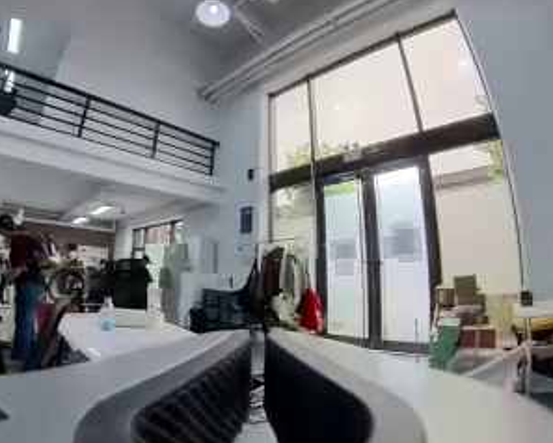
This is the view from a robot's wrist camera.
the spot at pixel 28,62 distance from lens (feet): 15.5
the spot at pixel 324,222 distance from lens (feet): 15.1
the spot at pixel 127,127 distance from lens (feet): 15.2
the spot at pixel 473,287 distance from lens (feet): 8.0
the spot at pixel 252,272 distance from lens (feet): 16.3
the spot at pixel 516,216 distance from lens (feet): 8.9
